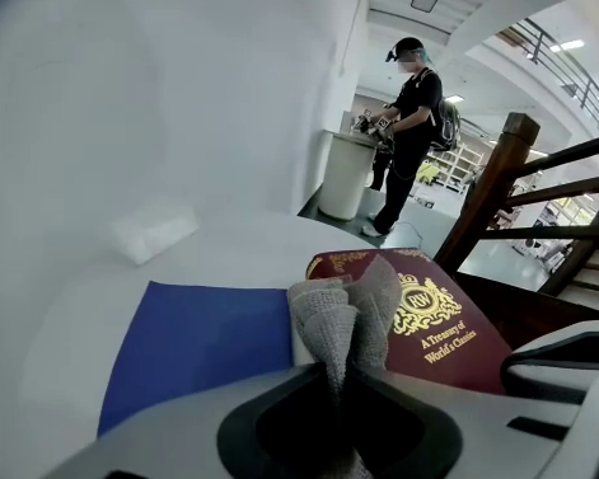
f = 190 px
How far is the book at (447,338) from me, looking through this camera? Report lengths in inches. Number only.
4.6
Compute the depth of the crumpled grey cloth at (346,311) in camera coordinates. Report lengths in inches. Number only.
3.8
If you stretched a string from the crumpled grey cloth at (346,311) straight to pixel (340,264), how long would it be? Report lengths in inches. Number only.
3.4
In this picture, how far from the camera is pixel (213,145)? Report lengths in inches. Number only.
19.6
Range to pixel (298,352)? Report lengths in inches. Number only.
5.7
Would you say pixel (188,248) sits under 20 inches away from the camera? Yes or no?
Yes
Can you tell if pixel (438,236) is closer to the camera than pixel (225,277)? Yes or no?
No
